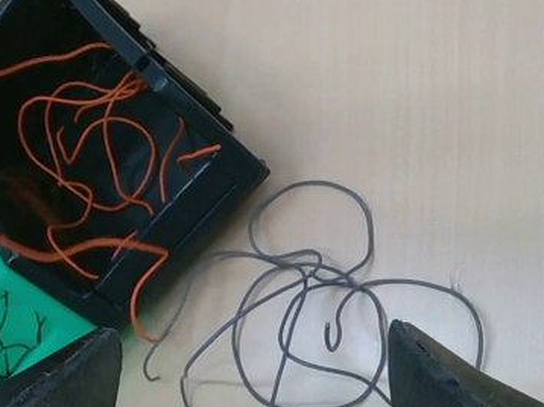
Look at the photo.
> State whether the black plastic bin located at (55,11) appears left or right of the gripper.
Pretty sure it's left.
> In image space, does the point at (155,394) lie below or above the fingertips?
The point at (155,394) appears below the fingertips in the picture.
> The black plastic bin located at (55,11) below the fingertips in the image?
No.
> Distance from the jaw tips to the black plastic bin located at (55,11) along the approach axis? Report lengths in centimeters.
I'd say 25.8 cm.
